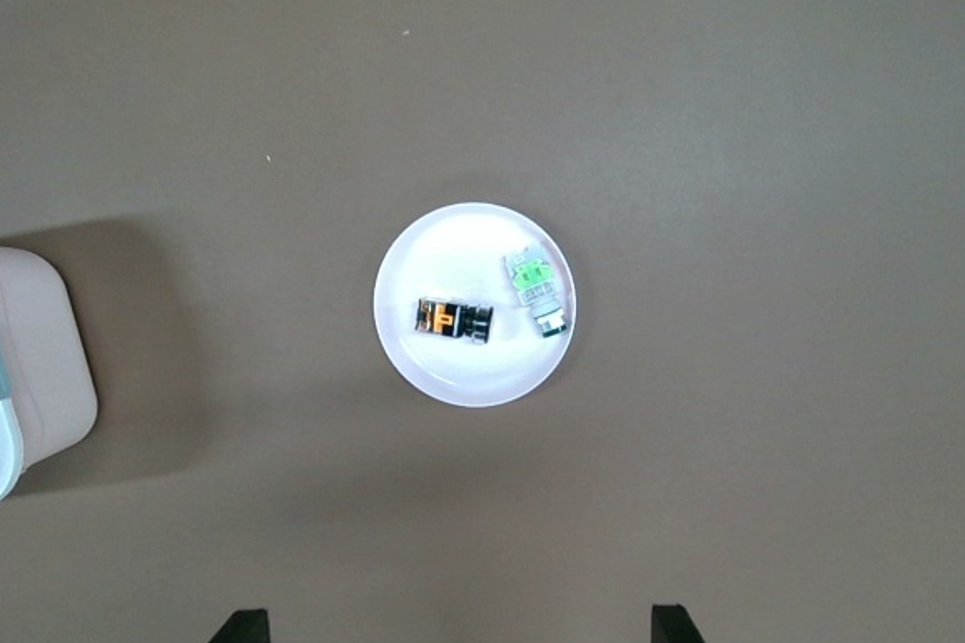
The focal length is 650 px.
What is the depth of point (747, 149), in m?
0.560
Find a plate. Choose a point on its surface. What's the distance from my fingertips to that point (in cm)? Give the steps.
Where the fingertips would meet: at (460, 618), depth ~ 16.4 cm
Plate: at (468, 378), depth ~ 61.0 cm
Forward = object depth - fingertip depth = 61.0 - 16.4 = 44.6 cm
Right of the fingertips ~ -2.2 cm
Down from the fingertips ~ -6.5 cm
Total distance = sqrt(forward**2 + right**2 + down**2) = sqrt(44.6**2 + (-2.2)**2 + (-6.5)**2) = 45.1 cm
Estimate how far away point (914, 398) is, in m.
0.589
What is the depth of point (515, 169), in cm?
57.8
